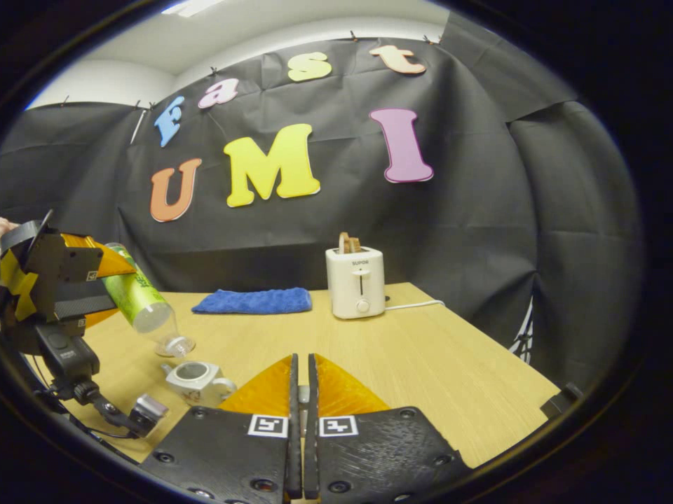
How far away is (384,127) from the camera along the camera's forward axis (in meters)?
0.61

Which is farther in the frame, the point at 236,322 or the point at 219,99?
the point at 219,99

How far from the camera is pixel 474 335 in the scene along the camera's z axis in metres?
0.33

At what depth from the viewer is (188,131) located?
0.76 meters

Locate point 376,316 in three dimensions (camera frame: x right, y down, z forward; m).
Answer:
(0.096, 0.171, 0.499)

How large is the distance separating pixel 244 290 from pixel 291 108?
2.742 ft

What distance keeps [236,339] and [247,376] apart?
0.491ft

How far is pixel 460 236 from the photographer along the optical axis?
62.9 centimetres

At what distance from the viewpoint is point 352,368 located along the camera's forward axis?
294 mm

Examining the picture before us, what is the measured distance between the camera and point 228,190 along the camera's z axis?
0.75 meters

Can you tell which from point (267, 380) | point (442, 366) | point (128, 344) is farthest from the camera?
point (128, 344)

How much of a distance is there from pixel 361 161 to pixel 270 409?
0.73 metres

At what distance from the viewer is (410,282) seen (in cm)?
73.3

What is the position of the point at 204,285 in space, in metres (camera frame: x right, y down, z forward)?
(-0.526, 0.151, 0.771)

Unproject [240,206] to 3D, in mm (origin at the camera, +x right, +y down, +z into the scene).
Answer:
(-348, -195, 746)

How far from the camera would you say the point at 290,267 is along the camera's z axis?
29.18 inches

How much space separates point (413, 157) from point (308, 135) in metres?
0.38

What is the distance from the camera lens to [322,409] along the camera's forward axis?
7.4 cm

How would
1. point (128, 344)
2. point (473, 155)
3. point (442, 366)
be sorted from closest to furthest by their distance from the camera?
point (442, 366), point (128, 344), point (473, 155)

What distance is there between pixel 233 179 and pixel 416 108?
0.74m

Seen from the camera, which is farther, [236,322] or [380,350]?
[236,322]

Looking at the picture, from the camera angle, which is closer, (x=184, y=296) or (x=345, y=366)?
(x=345, y=366)

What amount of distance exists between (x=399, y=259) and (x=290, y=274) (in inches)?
14.54
